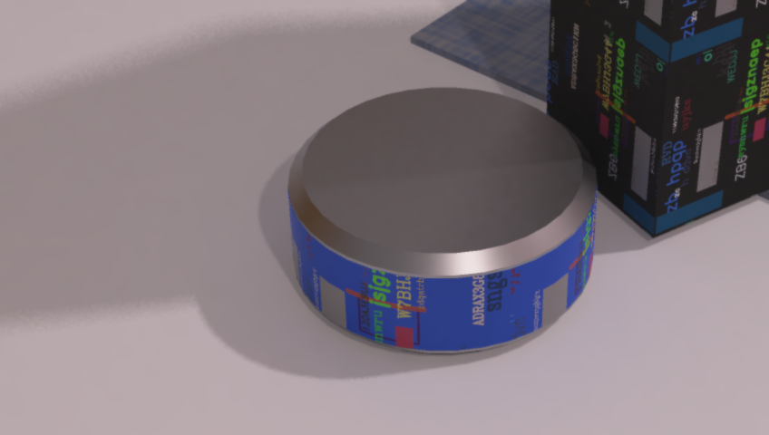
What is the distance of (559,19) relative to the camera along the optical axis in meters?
0.502

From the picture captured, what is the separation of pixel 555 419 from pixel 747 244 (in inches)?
3.64

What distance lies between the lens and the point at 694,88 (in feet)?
1.548

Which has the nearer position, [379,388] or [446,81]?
[379,388]

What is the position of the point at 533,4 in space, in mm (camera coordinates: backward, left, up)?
(-603, -52, 74)

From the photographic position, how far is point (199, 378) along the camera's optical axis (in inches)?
18.18

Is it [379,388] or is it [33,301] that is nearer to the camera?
[379,388]

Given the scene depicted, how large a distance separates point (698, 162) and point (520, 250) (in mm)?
72

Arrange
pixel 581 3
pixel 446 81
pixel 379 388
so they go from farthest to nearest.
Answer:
pixel 446 81 > pixel 581 3 > pixel 379 388

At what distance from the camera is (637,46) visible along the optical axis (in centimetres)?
47.1

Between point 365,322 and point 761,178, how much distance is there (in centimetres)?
13.1

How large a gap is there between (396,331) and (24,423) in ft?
0.328

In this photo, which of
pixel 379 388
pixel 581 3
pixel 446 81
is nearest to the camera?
pixel 379 388

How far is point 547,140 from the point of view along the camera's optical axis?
19.01 inches

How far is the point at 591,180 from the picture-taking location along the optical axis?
0.472 meters

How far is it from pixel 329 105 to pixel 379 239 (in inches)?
4.75

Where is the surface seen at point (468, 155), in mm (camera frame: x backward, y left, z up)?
(-479, -23, 17)

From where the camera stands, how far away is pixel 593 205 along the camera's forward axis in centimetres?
46.7

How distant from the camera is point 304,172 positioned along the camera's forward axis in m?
0.474

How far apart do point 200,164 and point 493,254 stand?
128mm

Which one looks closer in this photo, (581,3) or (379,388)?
(379,388)

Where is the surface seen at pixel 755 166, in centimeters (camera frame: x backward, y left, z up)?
(-50.5, -10.8, 1.5)

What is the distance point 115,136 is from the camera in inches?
21.71
